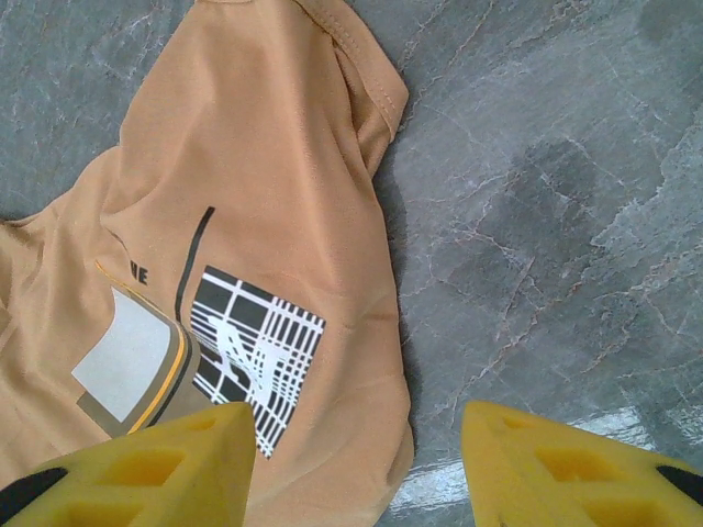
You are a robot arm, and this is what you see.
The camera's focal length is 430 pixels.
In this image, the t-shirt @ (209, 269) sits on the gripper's left.
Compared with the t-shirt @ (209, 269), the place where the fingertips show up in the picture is lower.
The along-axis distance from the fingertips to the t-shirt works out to 9.0 centimeters.
